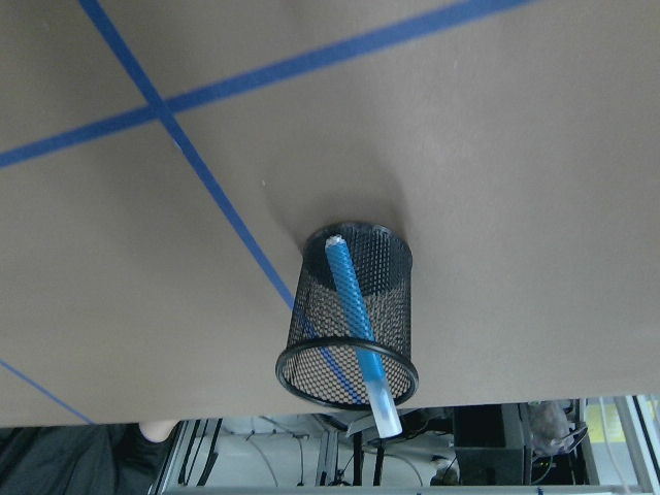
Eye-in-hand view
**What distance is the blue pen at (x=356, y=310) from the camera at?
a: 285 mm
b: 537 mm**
a

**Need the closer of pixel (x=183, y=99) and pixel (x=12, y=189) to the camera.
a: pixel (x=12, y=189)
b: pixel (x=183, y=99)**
b

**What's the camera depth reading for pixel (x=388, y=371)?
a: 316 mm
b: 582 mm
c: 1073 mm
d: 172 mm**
a

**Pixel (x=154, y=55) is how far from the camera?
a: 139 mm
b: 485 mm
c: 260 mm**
c

